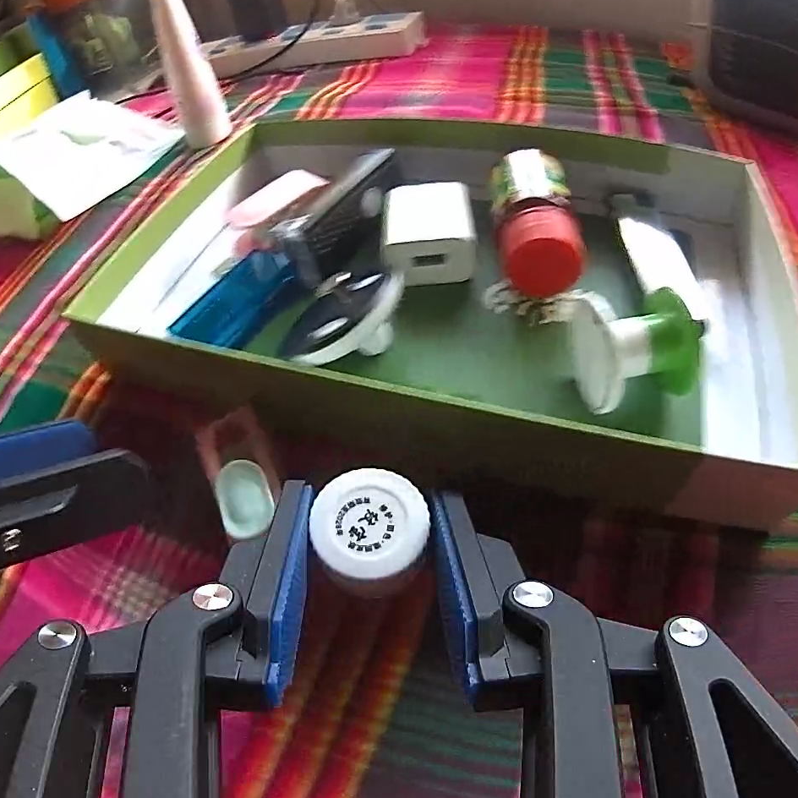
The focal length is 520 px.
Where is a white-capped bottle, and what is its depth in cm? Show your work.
Location: (368, 523)
Endpoints: (339, 580), (397, 474)
Size in pixels = sqrt((397 - 339)^2 + (580 - 474)^2) = 121 px
Physical size ≈ 2.7 cm
Depth = focal length * physical size / size in pixels = 520 * 2.7 / 121 = 11.6 cm
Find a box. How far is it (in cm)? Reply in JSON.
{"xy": [453, 411], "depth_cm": 11.8}
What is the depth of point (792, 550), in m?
0.10
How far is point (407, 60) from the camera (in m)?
0.38
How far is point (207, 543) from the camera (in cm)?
14.3
